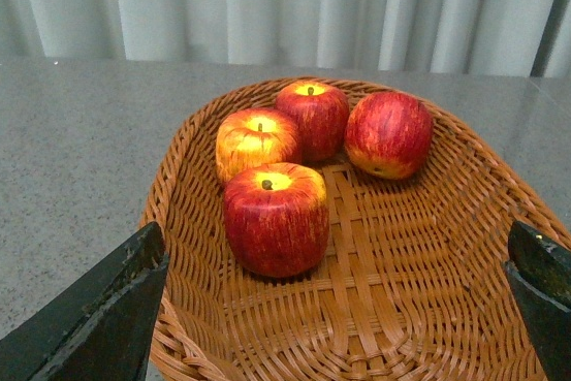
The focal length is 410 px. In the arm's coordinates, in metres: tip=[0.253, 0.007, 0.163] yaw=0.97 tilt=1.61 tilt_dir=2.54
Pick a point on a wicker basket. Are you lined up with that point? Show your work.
Wicker basket: pixel (425, 299)
Spot straight below the gripper: below the image
Offset right in the image ≈ 0.079 m
Offset up in the image ≈ 0.099 m
Image right, in the arm's axes = (cos(yaw), sin(yaw)) = (cos(0.97), sin(0.97)) = (0.565, 0.825)
Image up, in the arm's axes = (-sin(yaw), cos(yaw)) = (-0.825, 0.565)
Move = offset right × image right + offset up × image up = 0.079 × (0.565, 0.825) + 0.099 × (-0.825, 0.565) = (-0.037, 0.121) m
New position = tip + move = (0.253, 0.007) + (-0.037, 0.121) = (0.216, 0.128) m
Length of the move = √((-0.037)² + 0.121²) = 0.127 m
Lined up (within 0.02 m)? 0.127 ≥ 0.02, so no
